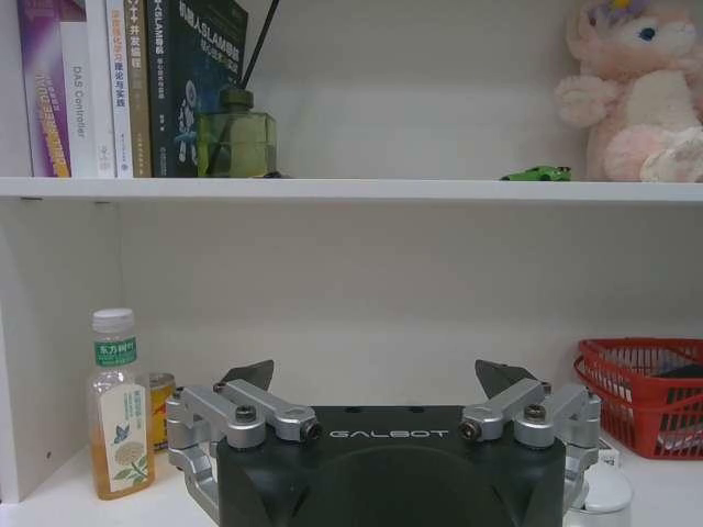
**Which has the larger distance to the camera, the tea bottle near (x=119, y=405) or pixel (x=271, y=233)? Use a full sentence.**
Between the tea bottle near (x=119, y=405) and pixel (x=271, y=233), the greater distance from the camera belongs to pixel (x=271, y=233).

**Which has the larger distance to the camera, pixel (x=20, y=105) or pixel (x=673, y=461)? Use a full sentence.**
Between pixel (x=20, y=105) and pixel (x=673, y=461), the greater distance from the camera belongs to pixel (x=673, y=461).

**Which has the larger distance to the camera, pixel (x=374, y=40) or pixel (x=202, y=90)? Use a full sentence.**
Between pixel (x=374, y=40) and pixel (x=202, y=90), the greater distance from the camera belongs to pixel (x=374, y=40).

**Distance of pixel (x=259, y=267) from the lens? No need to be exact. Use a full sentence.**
As far as I can tell, pixel (x=259, y=267) is 68 centimeters from the camera.

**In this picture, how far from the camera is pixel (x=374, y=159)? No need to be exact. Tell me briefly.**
The z-distance from the camera to pixel (x=374, y=159) is 66 centimeters.

